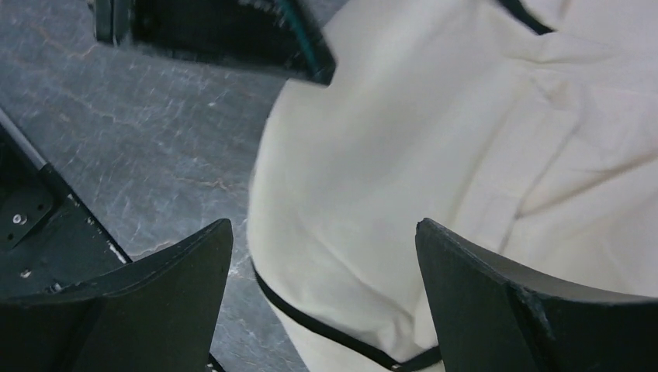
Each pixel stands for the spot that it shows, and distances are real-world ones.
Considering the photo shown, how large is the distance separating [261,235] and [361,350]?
113mm

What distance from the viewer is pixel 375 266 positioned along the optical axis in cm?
26.5

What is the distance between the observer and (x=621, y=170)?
22.7cm

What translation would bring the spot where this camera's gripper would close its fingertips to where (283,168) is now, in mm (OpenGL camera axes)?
(-32, 31, -108)

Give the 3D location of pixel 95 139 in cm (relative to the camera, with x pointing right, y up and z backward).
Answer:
(-24.2, 4.9, -34.7)

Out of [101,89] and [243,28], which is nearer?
[243,28]

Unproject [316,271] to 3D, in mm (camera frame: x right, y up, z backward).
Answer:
(-8, -65, -260)

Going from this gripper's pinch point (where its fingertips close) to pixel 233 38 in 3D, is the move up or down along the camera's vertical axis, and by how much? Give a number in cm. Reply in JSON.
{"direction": "up", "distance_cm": 7.2}

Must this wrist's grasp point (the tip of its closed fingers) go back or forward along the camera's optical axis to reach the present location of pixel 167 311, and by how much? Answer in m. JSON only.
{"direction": "back", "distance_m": 0.061}

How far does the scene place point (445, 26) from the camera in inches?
10.63

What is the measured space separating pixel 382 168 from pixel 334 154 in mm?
42

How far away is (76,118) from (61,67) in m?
0.070

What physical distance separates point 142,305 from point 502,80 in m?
0.285

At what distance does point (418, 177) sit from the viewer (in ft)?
0.887

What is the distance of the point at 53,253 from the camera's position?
1.068 ft

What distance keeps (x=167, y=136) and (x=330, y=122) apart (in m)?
0.177

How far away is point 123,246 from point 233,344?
0.468 feet

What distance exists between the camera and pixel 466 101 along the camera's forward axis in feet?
0.892

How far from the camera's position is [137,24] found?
0.337 feet

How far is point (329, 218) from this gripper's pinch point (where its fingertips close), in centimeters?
12.1

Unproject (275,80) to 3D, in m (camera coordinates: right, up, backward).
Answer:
(-0.051, 0.104, -0.330)

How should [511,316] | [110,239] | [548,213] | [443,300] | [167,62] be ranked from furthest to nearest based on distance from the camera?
[167,62], [110,239], [548,213], [443,300], [511,316]

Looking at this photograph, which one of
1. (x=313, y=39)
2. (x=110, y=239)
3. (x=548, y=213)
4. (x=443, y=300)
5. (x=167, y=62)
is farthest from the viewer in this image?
(x=167, y=62)

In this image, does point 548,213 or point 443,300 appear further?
point 548,213

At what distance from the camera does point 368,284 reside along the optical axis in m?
0.264

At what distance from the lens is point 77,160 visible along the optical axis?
345 millimetres

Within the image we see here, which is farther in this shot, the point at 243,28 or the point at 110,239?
the point at 110,239
